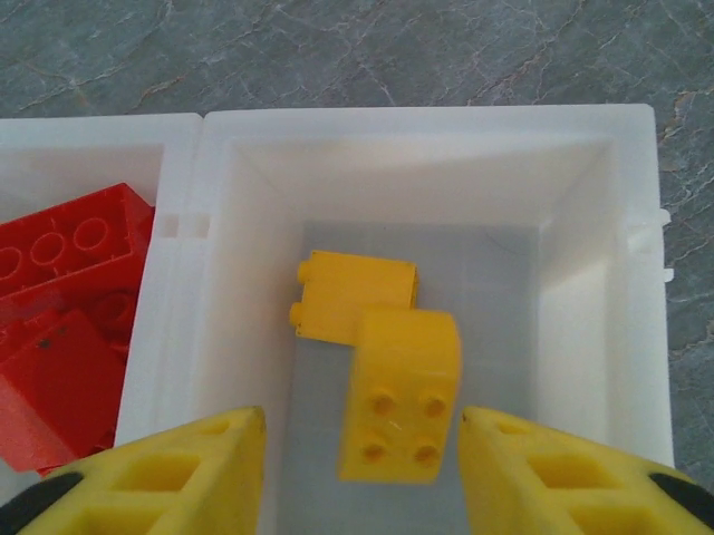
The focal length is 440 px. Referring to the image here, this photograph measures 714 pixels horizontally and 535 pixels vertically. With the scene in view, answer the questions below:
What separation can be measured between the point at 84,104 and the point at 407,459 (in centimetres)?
24.4

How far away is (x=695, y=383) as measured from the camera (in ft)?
0.528

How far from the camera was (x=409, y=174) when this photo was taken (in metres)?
0.129

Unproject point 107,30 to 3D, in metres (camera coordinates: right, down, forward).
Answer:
(-0.144, -0.132, 0.245)

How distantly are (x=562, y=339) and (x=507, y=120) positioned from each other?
7.4 centimetres

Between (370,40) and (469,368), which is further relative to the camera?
(370,40)

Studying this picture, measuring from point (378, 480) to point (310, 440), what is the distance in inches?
1.82

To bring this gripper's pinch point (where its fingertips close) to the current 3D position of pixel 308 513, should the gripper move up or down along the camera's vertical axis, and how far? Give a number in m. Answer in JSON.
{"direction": "down", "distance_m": 0.063}

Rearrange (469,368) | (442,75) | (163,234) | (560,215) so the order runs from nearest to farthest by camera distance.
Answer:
(163,234) → (560,215) → (469,368) → (442,75)

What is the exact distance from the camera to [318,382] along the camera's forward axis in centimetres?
18.0

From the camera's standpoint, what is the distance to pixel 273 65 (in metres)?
0.221

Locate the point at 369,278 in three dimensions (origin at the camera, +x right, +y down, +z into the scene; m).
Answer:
(0.003, 0.005, 0.153)

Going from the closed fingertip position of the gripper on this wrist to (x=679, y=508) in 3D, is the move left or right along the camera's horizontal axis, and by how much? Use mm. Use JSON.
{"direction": "right", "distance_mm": 41}

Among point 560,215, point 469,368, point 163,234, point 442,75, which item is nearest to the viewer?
point 163,234

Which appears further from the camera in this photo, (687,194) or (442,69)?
(442,69)

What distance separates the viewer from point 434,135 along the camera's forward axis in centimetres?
11.4

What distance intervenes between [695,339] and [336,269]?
0.139 meters

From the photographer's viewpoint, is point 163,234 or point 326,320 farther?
point 326,320

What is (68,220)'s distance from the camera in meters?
0.157

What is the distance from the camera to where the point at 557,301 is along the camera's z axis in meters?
0.151

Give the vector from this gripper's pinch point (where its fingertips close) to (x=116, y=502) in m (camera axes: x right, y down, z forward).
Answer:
(-0.033, -0.003, -0.036)

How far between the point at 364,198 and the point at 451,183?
3.6 centimetres

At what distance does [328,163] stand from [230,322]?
54 millimetres

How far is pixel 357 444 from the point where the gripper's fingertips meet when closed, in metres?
0.044

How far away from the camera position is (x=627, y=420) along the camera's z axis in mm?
96

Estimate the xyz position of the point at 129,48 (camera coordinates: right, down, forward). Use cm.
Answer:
(-12.8, -11.9, 23.9)

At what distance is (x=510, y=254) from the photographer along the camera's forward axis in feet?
0.586
